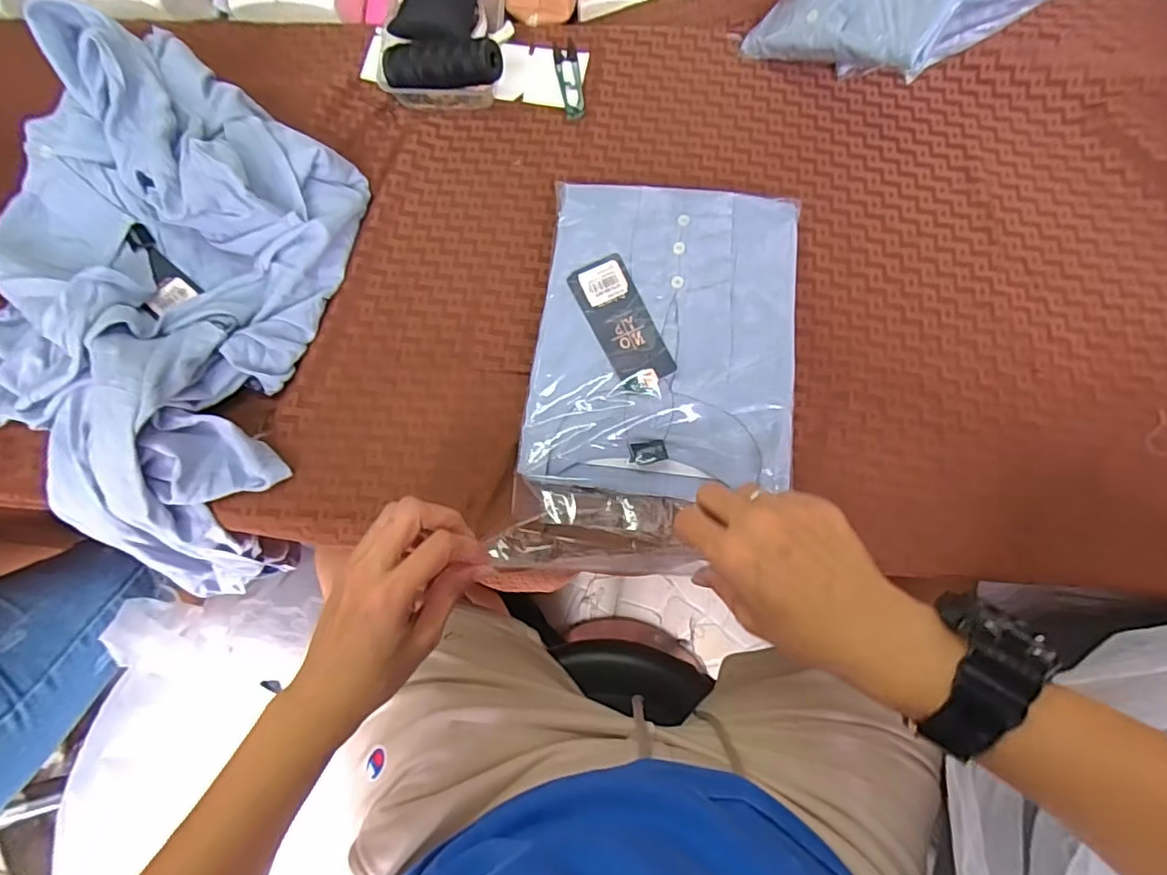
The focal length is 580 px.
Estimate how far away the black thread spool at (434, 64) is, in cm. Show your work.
Edge pixels: (380, 65), (503, 63)
Real size ≈ 11.7 cm
Apparent size = √((503 − 380)² + (65 − 63)²) = 123 px
Distance from the camera = focal length × real size ÷ apparent size = 580 × 11.7 ÷ 123 = 55.2 cm
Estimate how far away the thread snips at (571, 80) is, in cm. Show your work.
Edge pixels: (563, 47), (578, 119)
Real size ≈ 7.5 cm
Apparent size = √((578 − 563)² + (119 − 47)²) = 74 px
Distance from the camera = focal length × real size ÷ apparent size = 580 × 7.5 ÷ 74 = 58.8 cm
